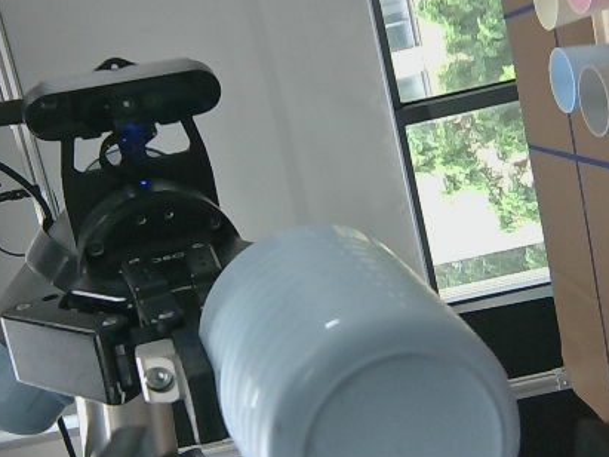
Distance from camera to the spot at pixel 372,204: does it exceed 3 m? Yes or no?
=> No.
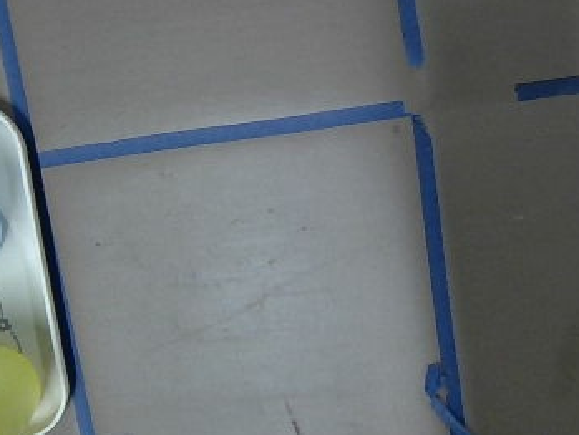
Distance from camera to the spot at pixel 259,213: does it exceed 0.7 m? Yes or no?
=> No.
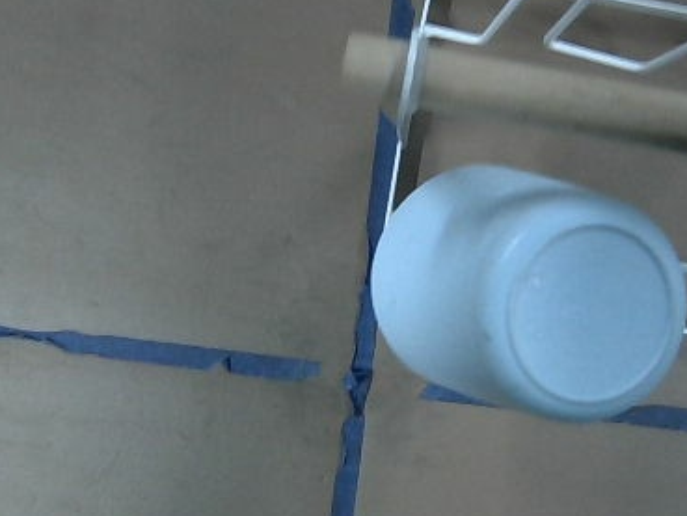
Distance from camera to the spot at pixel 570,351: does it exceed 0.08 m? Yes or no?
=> Yes.
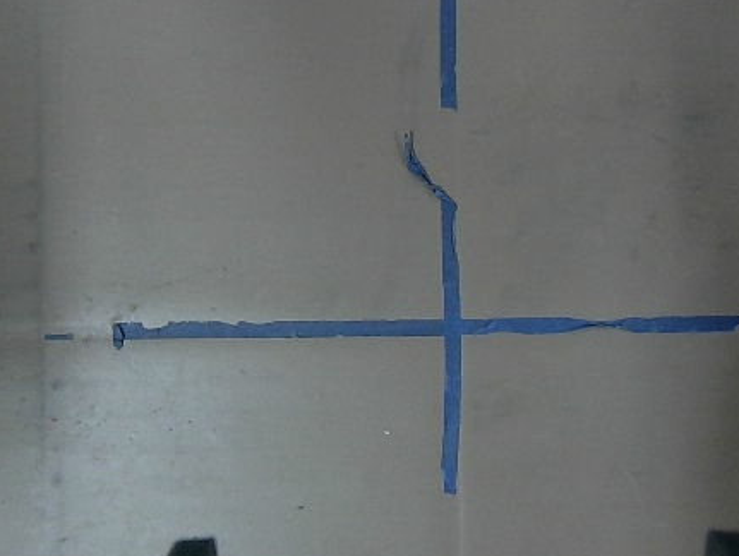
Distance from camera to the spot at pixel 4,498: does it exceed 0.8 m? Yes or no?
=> No.
